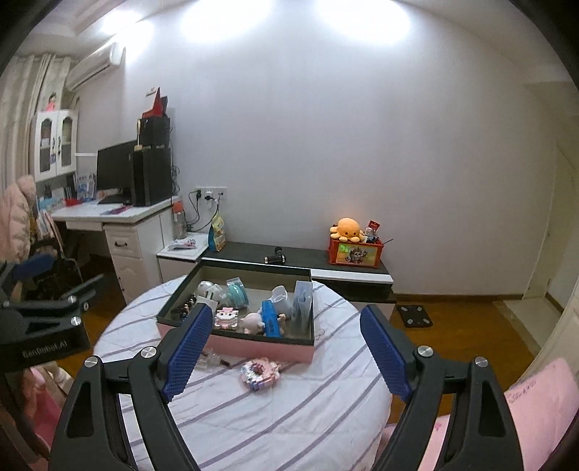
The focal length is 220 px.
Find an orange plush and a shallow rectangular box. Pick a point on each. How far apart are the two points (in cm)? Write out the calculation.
Orange plush: pixel (346, 231), depth ≈ 127.6 cm
Shallow rectangular box: pixel (260, 278), depth ≈ 54.0 cm
Difference in the image plane ≈ 45.8 cm
Depth difference = 127.6 − 54.0 = 73.6 cm
Straight-line distance = √(difference in the image plane² + depth difference²) = √(45.8² + 73.6²) = 86.7 cm
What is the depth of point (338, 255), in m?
1.325
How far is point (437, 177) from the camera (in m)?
1.250
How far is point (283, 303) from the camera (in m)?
0.413
